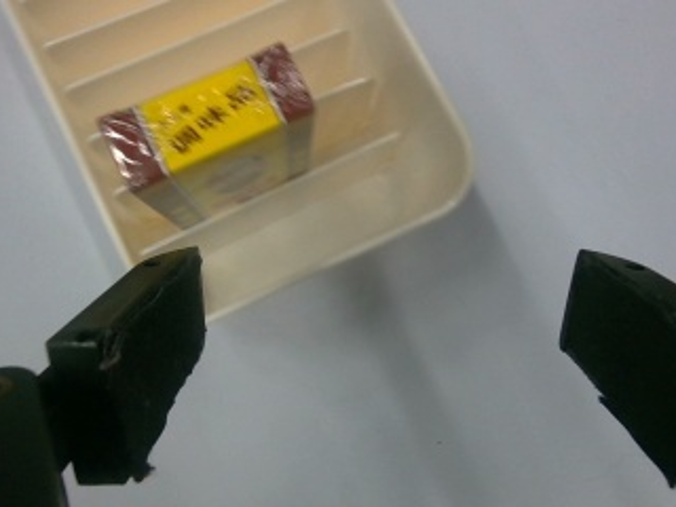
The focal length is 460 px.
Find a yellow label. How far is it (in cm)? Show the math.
Position in the image: (214, 113)
Opposite edges: (155, 140), (263, 90)
Size in pixels = sqrt((263 - 155)^2 + (140 - 90)^2) = 119 px
Actual size: about 3.3 cm
Depth = focal length * actual size / size in pixels = 460 * 3.3 / 119 = 12.8 cm
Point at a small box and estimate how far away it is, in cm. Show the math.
Position in the image: (208, 144)
Opposite edges: (125, 180), (312, 102)
Size in pixels = sqrt((312 - 125)^2 + (180 - 102)^2) = 203 px
Actual size: about 5.7 cm
Depth = focal length * actual size / size in pixels = 460 * 5.7 / 203 = 12.9 cm
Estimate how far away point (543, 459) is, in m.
0.25
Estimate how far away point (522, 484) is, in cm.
24.9
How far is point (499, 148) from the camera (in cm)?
27.1
